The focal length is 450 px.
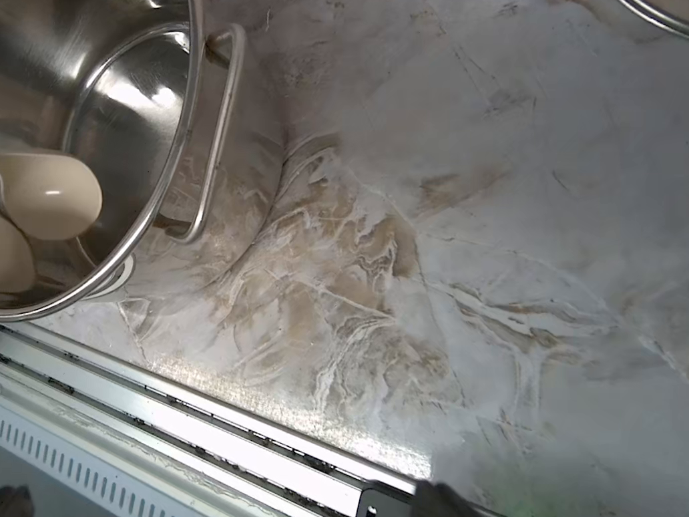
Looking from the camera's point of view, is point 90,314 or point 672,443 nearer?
point 672,443

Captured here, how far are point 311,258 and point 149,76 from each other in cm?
22.4

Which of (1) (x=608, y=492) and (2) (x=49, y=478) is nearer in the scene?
(1) (x=608, y=492)

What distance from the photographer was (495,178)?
1.130 feet

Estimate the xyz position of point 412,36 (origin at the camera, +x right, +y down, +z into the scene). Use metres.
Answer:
(0.046, -0.155, 0.358)

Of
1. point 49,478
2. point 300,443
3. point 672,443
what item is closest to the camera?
point 672,443

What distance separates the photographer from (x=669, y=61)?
332mm

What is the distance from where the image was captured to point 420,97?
0.355 meters

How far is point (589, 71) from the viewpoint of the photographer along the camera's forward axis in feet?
1.110

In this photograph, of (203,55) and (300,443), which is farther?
(300,443)

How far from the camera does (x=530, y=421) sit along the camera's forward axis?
334 mm

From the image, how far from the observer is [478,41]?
1.150ft

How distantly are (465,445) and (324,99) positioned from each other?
0.258 metres

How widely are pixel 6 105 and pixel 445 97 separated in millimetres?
366

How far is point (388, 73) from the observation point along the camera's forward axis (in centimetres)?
36.0

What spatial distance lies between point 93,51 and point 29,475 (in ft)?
1.331

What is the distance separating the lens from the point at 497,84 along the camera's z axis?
1.139 ft

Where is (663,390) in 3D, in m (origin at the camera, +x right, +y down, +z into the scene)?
(0.179, 0.072, 0.324)

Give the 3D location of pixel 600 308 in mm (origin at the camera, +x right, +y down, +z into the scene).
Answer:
(151, 29, 331)

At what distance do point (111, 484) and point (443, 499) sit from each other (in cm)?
39.7

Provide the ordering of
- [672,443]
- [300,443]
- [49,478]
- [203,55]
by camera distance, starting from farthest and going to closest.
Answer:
1. [49,478]
2. [300,443]
3. [672,443]
4. [203,55]

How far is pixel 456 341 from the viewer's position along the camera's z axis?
34.3 centimetres

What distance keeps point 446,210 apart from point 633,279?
11.1 cm
